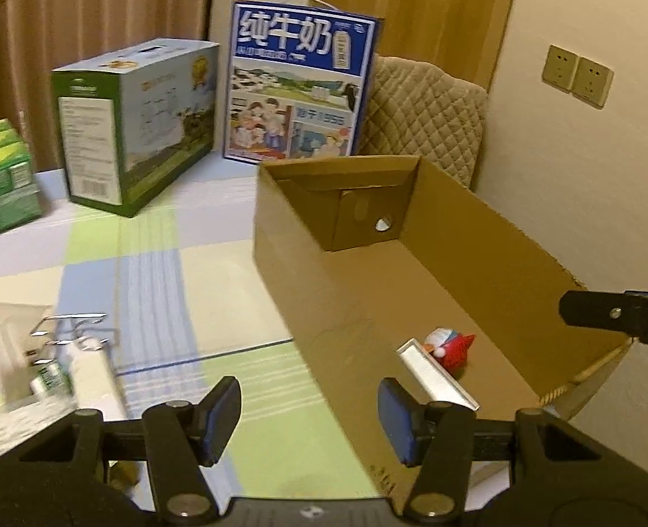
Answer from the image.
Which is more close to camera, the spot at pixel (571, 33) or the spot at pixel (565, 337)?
spot at pixel (565, 337)
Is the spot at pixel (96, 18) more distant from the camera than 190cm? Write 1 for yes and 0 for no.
0
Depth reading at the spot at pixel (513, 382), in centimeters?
39.3
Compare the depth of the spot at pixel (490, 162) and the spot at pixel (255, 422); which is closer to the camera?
spot at pixel (255, 422)
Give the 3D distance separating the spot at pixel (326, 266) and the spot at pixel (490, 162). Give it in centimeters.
83.1
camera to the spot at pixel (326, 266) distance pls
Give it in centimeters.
29.3
